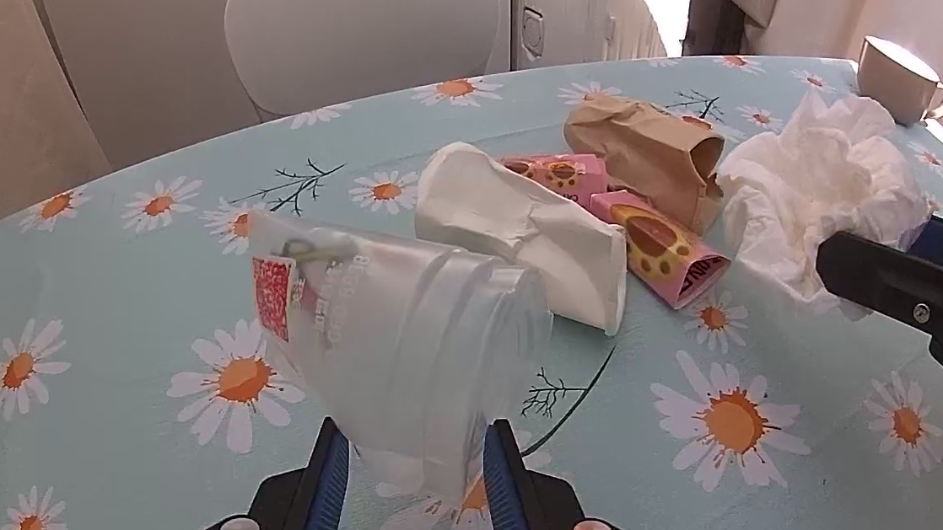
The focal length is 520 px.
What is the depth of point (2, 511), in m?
0.159
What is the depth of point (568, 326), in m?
0.208
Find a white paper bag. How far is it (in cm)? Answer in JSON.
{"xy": [525, 238], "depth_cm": 19.8}
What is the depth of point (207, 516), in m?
0.163
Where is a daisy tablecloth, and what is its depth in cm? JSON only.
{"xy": [94, 432], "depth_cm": 18.6}
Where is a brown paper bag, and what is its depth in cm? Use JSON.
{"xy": [643, 150], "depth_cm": 23.0}
